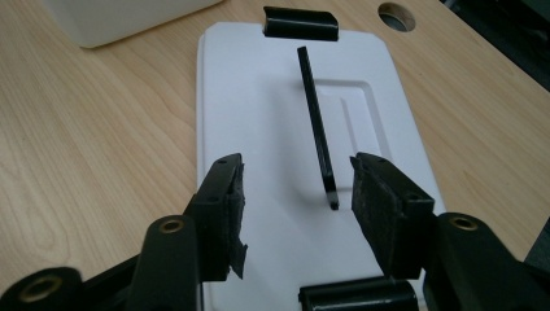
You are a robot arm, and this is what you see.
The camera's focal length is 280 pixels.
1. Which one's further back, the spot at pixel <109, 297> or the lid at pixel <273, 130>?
The lid at pixel <273, 130> is the farther one.
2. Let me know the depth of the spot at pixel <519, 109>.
Around 31.4 cm.
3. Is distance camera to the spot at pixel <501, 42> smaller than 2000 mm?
Yep
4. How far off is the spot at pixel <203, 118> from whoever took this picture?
That's 21.4 cm.
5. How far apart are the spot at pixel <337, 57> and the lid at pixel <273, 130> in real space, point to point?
Around 10.5 cm.
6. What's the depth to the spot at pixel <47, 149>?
Somewhere near 19.6 cm.
